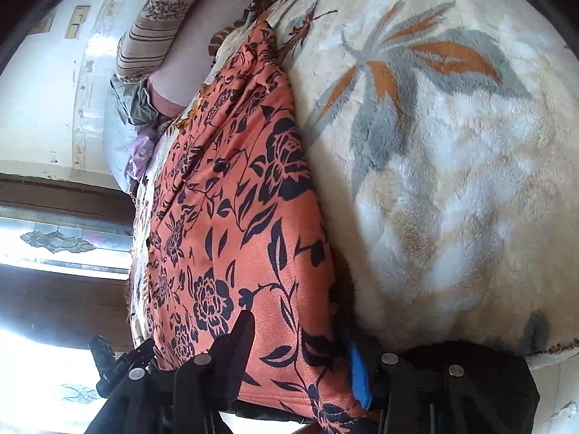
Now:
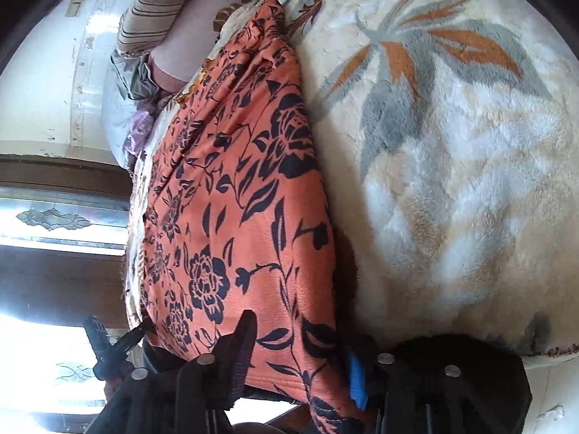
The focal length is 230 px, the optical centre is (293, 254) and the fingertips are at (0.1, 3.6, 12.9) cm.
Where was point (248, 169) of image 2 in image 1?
[247, 193]
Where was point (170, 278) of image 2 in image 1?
[175, 301]
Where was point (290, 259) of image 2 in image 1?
[292, 277]
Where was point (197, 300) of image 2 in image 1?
[201, 322]
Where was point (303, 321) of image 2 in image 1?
[303, 334]
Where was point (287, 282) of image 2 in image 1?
[290, 299]
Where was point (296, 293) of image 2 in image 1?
[297, 309]
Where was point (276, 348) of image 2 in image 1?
[280, 366]
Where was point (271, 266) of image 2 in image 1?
[271, 285]
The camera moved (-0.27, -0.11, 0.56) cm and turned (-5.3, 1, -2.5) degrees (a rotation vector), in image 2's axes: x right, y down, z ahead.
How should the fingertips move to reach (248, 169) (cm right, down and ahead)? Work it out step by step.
In image 1: (247, 193)
Lens distortion: small
With the camera's turn undone = (247, 193) rotated by (5.3, -1, 2.5) degrees = (245, 167)
Shift in x = 245 - 248 = -3 px, too small to triangulate
Depth: about 15.6 cm
Right of the camera: about -3.3 cm
Down from the camera: about -6.1 cm
From the fingertips = (right, down, depth) - fingertips = (-3.3, -6.1, 15.6) - (0.1, 3.6, 12.9) = (-3.4, -9.7, 2.7) cm
If I closed now, would that point be between the fingertips? no
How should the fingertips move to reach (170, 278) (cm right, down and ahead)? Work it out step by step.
In image 1: (175, 301)
Lens distortion: too large to triangulate
Depth: about 26.7 cm
Right of the camera: about -15.9 cm
Down from the camera: about 3.1 cm
From the fingertips = (right, down, depth) - fingertips = (-15.9, 3.1, 26.7) - (0.1, 3.6, 12.9) = (-16.0, -0.5, 13.8) cm
If I closed now, would that point be between the fingertips? no
